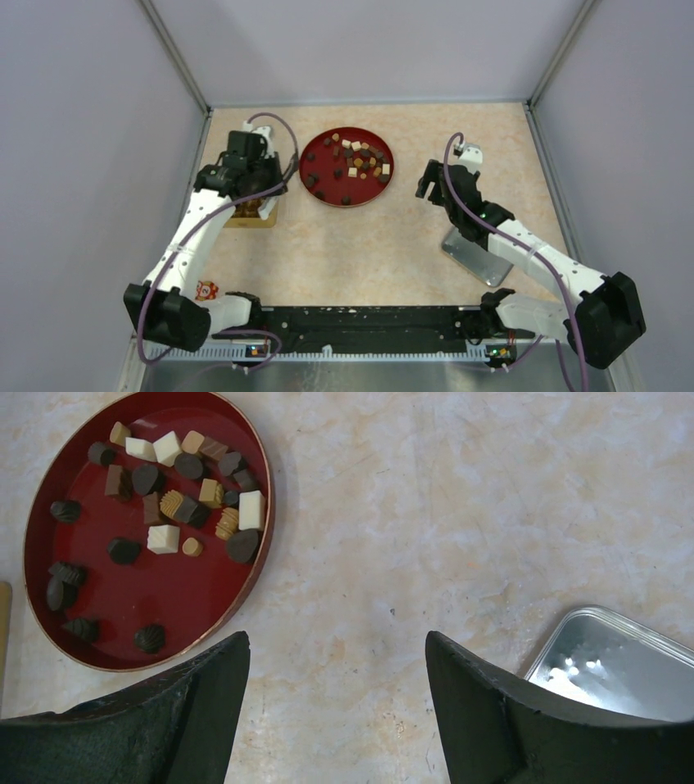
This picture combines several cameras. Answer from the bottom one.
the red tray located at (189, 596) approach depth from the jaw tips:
140 mm
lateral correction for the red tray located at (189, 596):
left by 152 mm
